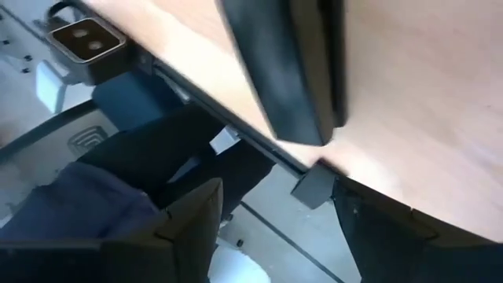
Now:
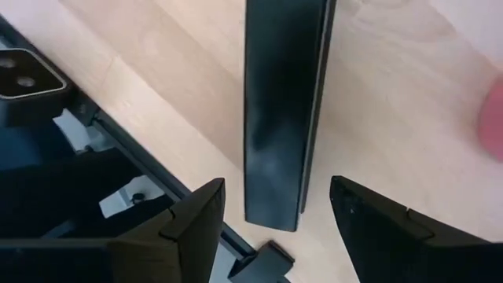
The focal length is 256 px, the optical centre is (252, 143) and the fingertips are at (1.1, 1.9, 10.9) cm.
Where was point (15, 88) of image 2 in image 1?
[89, 52]
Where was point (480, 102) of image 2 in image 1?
out of view
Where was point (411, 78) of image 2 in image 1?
out of view
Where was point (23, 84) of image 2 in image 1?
[94, 47]
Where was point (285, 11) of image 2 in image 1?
out of view
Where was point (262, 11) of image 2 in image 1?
out of view
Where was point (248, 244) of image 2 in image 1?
[301, 163]
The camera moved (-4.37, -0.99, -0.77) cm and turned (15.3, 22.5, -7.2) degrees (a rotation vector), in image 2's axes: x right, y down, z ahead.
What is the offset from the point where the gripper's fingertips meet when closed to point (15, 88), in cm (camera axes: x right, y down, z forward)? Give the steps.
In image 1: (89, 52)
Lens distortion: small
Without the rotation = (89, 52) rotated by (-15.3, -22.5, 7.2) degrees = (-69, 70)
Parallax in x = -69 - 15 = -84 px
Pixels from centre = -69 - 252 = -321 px
Depth = (focal length * move right - pixels from centre * move ahead) / parallax = (256 * (-4.37) - (-321) * (-0.77)) / (-84) = (-1118.72 - 247.17) / (-84) = -1365.89 / (-84) = 16.3 cm
Right of the camera: about -15.3 cm
Down from the camera: about -3.6 cm
From the fingertips = (right, down, depth) - fingertips = (-15.3, -3.6, 16.3) - (1.1, 1.9, 10.9) = (-16.4, -5.5, 5.4) cm
Would the fingertips close on that exact spot? no
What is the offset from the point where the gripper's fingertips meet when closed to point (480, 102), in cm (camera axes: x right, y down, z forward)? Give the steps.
In image 1: out of view, so can't triangulate
Depth by eye: about 13.0 cm
Right of the camera: about 11.8 cm
Down from the camera: about -2.1 cm
From the fingertips = (right, down, depth) - fingertips = (11.8, -2.1, 13.0) - (1.1, 1.9, 10.9) = (10.7, -4.0, 2.1) cm
Would the fingertips close on that exact spot? no
